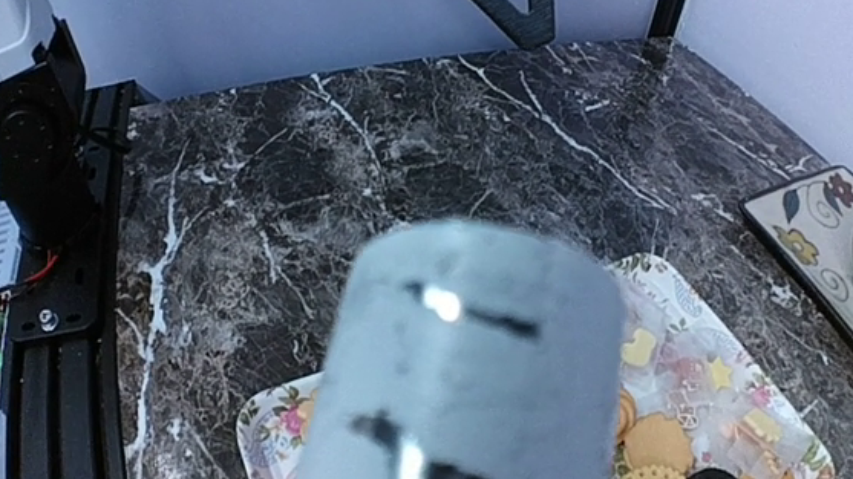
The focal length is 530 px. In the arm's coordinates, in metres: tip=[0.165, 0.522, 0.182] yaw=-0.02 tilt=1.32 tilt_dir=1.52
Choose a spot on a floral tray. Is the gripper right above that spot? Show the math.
Floral tray: pixel (274, 410)
Going straight down, the gripper lands: below the image
Error right in the image ≈ -0.074 m
Error up in the image ≈ 0.075 m
Image right, in the arm's axes = (cos(yaw), sin(yaw)) = (cos(-0.02), sin(-0.02)) = (1.000, -0.020)
Image up, in the arm's axes = (-sin(yaw), cos(yaw)) = (0.020, 1.000)
Move = error right × image right + error up × image up = -0.074 × (1.000, -0.020) + 0.075 × (0.020, 1.000) = (-0.072, 0.076) m
Goal = tip + move = (0.165, 0.522) + (-0.072, 0.076) = (0.093, 0.598) m
Length of the move = √((-0.072)² + 0.076²) = 0.105 m
Lined up (within 0.02 m)? 0.105 ≥ 0.02, so no
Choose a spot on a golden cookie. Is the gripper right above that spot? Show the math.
Golden cookie: pixel (656, 441)
Going straight down, the gripper lands: below the image
Error right in the image ≈ 0.127 m
Error up in the image ≈ 0.058 m
Image right, in the arm's axes = (cos(yaw), sin(yaw)) = (cos(-0.02), sin(-0.02)) = (1.000, -0.020)
Image up, in the arm's axes = (-sin(yaw), cos(yaw)) = (0.020, 1.000)
Move = error right × image right + error up × image up = 0.127 × (1.000, -0.020) + 0.058 × (0.020, 1.000) = (0.128, 0.055) m
Goal = tip + move = (0.165, 0.522) + (0.128, 0.055) = (0.293, 0.577) m
Length of the move = √(0.128² + 0.055²) = 0.139 m
Lined up (within 0.02 m)? 0.139 ≥ 0.02, so no
